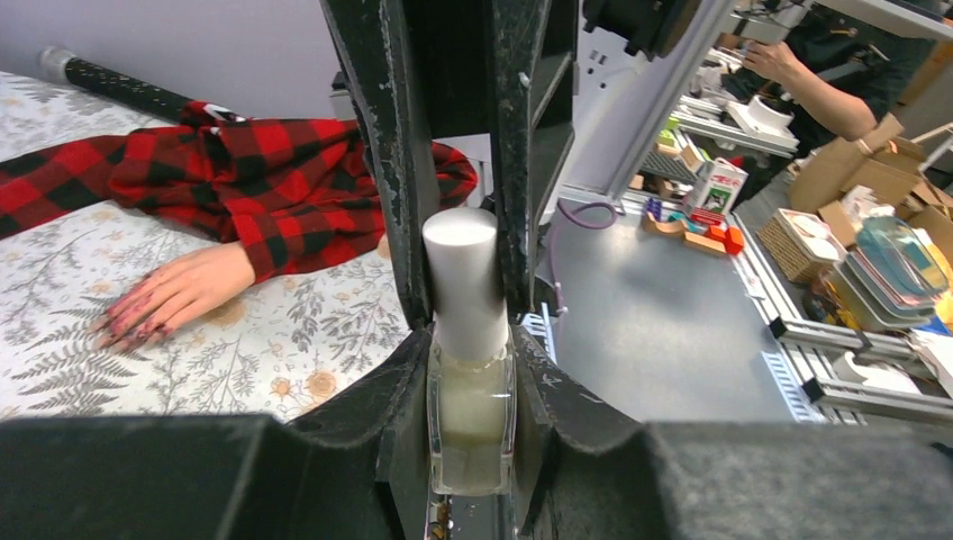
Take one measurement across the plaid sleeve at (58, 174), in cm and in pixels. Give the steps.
Real size ≈ 8.1 cm
Endpoints: (49, 148), (71, 211)
Apparent size = √((71 - 49)² + (211 - 148)²) = 67 px
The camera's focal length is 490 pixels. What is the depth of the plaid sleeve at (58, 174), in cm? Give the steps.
Distance = focal length × real size / apparent size = 490 × 8.1 / 67 = 59.2 cm
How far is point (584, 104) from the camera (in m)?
0.469
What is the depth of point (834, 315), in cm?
222.1
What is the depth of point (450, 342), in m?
0.110
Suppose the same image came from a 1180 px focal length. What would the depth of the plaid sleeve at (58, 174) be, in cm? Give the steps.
Distance = focal length × real size / apparent size = 1180 × 8.1 / 67 = 142.7 cm
